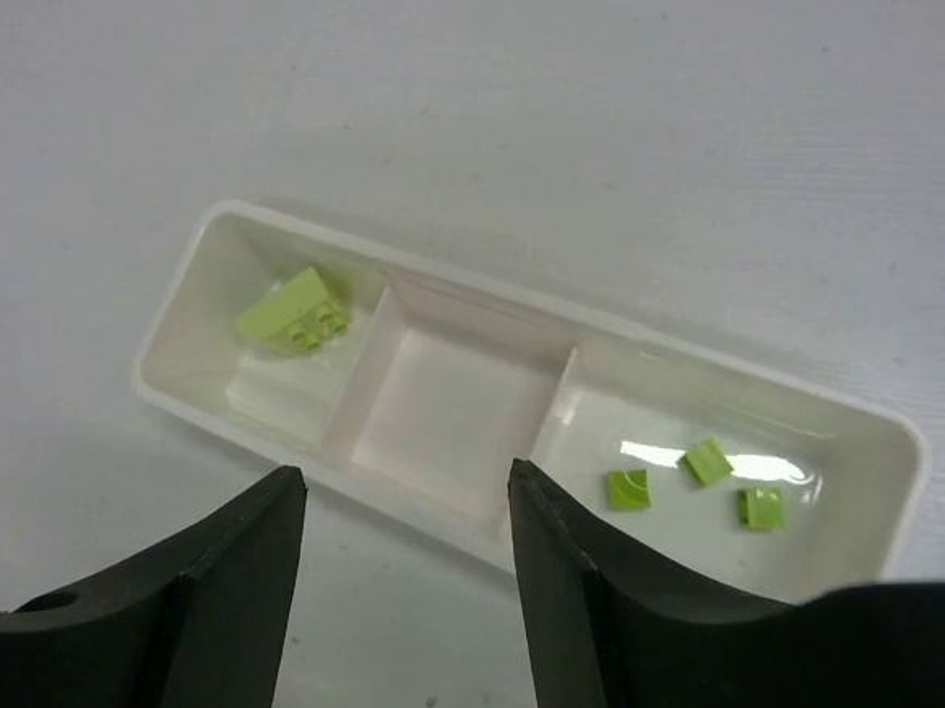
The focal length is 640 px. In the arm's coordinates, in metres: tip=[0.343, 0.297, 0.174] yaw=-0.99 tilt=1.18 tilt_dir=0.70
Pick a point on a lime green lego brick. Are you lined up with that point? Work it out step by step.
Lime green lego brick: at (625, 486)
Where the gripper would land if lowered vertically: (508, 528)
Error right in the image ≈ 0.052 m
Error up in the image ≈ 0.014 m
Image right, in the arm's axes = (cos(yaw), sin(yaw)) = (cos(-0.99), sin(-0.99)) = (0.549, -0.836)
Image up, in the arm's axes = (-sin(yaw), cos(yaw)) = (0.836, 0.549)
Move = error right × image right + error up × image up = 0.052 × (0.549, -0.836) + 0.014 × (0.836, 0.549) = (0.040, -0.036) m
Goal = tip + move = (0.343, 0.297) + (0.040, -0.036) = (0.383, 0.261) m
Length of the move = √(0.040² + (-0.036)²) = 0.054 m
Lined up (within 0.02 m)? 0.054 ≥ 0.02, so no
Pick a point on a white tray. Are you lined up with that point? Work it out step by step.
White tray: at (460, 374)
Where the gripper would land if lowered vertically: (508, 528)
Error right in the image ≈ -0.018 m
Error up in the image ≈ 0.071 m
Image right, in the arm's axes = (cos(yaw), sin(yaw)) = (cos(-0.99), sin(-0.99)) = (0.549, -0.836)
Image up, in the arm's axes = (-sin(yaw), cos(yaw)) = (0.836, 0.549)
Move = error right × image right + error up × image up = -0.018 × (0.549, -0.836) + 0.071 × (0.836, 0.549) = (0.049, 0.054) m
Goal = tip + move = (0.343, 0.297) + (0.049, 0.054) = (0.392, 0.351) m
Length of the move = √(0.049² + 0.054²) = 0.073 m
Lined up (within 0.02 m)? 0.073 ≥ 0.02, so no
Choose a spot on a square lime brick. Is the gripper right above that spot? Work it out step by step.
Square lime brick: at (762, 510)
Where the gripper would land if lowered vertically: (508, 528)
Error right in the image ≈ 0.102 m
Error up in the image ≈ 0.002 m
Image right, in the arm's axes = (cos(yaw), sin(yaw)) = (cos(-0.99), sin(-0.99)) = (0.549, -0.836)
Image up, in the arm's axes = (-sin(yaw), cos(yaw)) = (0.836, 0.549)
Move = error right × image right + error up × image up = 0.102 × (0.549, -0.836) + 0.002 × (0.836, 0.549) = (0.058, -0.084) m
Goal = tip + move = (0.343, 0.297) + (0.058, -0.084) = (0.401, 0.213) m
Length of the move = √(0.058² + (-0.084)²) = 0.102 m
Lined up (within 0.02 m)? 0.102 ≥ 0.02, so no
